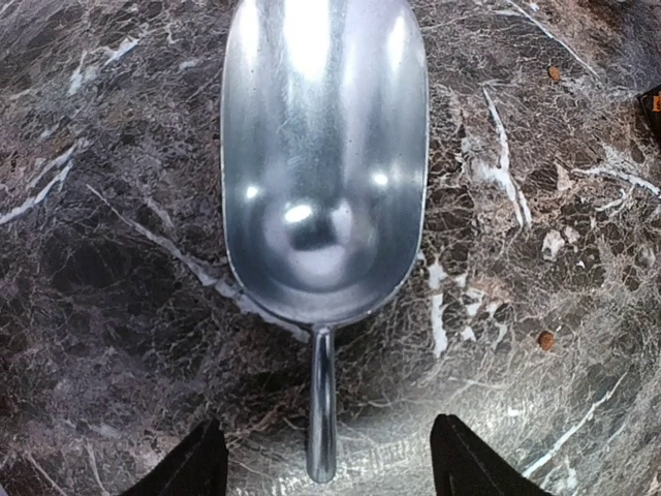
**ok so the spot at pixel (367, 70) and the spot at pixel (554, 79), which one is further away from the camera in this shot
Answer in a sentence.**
Of the pair the spot at pixel (367, 70) and the spot at pixel (554, 79), the one farther out is the spot at pixel (554, 79).

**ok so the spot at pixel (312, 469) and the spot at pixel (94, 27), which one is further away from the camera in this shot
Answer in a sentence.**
Of the pair the spot at pixel (312, 469) and the spot at pixel (94, 27), the one farther out is the spot at pixel (94, 27).

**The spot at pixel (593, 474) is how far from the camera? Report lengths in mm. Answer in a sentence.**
The distance from the camera to the spot at pixel (593, 474) is 136 millimetres.

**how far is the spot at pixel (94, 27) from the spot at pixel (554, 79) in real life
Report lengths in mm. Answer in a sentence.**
The vector from the spot at pixel (554, 79) to the spot at pixel (94, 27) has a length of 261 millimetres.

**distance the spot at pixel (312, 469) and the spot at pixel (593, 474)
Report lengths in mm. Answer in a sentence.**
The segment joining the spot at pixel (312, 469) and the spot at pixel (593, 474) has a length of 172 millimetres.

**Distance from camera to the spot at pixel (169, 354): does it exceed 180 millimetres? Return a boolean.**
False

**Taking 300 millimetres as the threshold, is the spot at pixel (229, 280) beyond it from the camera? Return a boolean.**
False

